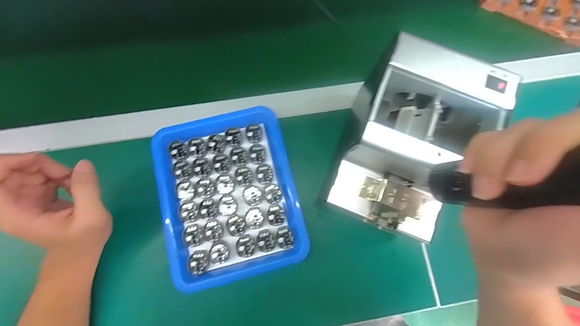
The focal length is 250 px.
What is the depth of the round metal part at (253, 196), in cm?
34.3
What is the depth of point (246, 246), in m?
0.326
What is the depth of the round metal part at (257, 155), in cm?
35.4
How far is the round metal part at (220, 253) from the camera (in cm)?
32.2
